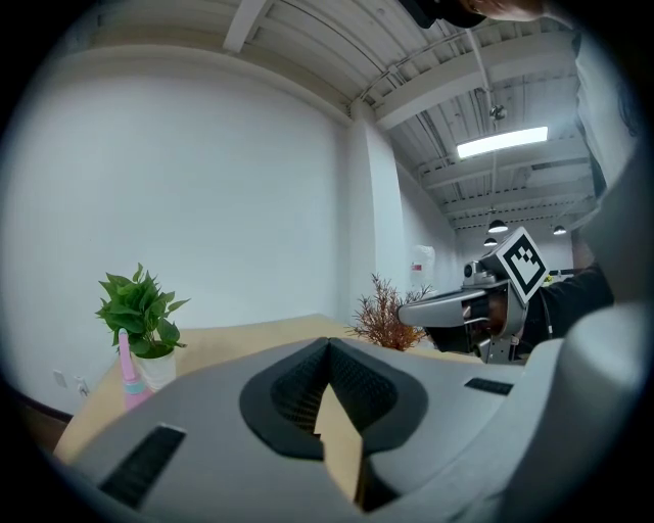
camera distance: the surface at (x=398, y=137) less than the surface at (x=461, y=197)? Answer yes or no.

Yes.

camera distance: the surface at (x=394, y=151) less than the surface at (x=465, y=243)? Answer yes or no.

Yes.

camera distance: the surface at (x=307, y=221) less than the surface at (x=330, y=138)? Answer yes or no.

Yes.

